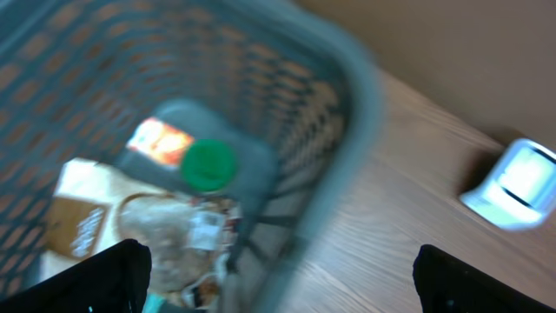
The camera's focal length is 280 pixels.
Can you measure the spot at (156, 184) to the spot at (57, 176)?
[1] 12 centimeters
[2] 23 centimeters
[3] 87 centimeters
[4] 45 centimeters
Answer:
[1]
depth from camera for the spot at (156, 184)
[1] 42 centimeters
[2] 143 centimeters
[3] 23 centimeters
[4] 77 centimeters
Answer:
[1]
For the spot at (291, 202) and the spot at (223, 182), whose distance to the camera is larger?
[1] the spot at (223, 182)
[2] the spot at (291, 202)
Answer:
[1]
